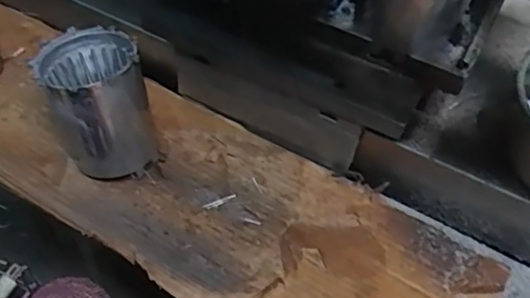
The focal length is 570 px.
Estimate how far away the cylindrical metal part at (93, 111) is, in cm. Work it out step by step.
Opposite edges: (74, 28), (108, 178)
Physical span ≈ 15.1 cm
Span in pixels = √((108 − 74)² + (178 − 28)²) = 154 px
Depth = focal length × physical span / span in pixels = 570 × 15.1 / 154 = 55.9 cm
